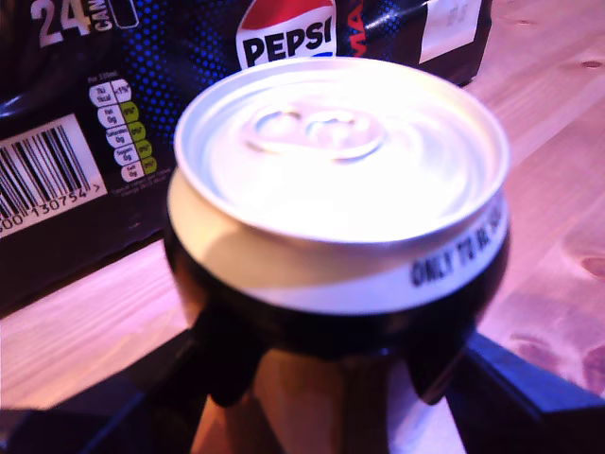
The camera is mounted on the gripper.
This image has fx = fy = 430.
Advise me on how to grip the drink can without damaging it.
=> Gently, around its sides
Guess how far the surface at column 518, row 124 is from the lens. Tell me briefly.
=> About 292 millimeters from the camera.
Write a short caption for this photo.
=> Gripper reaching for a drink can
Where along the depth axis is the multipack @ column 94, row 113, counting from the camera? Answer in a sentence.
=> Its depth is about 156 millimeters.
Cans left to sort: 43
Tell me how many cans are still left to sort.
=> There are 43 cans left to sort.
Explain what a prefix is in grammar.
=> A prefix is a group of letters added to the start of a word to change its meaning.
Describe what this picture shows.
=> A drink can with a silver top stands between dark gripper fingers on a wooden surface, with a dark Pepsi Max multipack behind it.
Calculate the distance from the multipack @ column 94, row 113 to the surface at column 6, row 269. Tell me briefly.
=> Best guess: 67 millimeters.
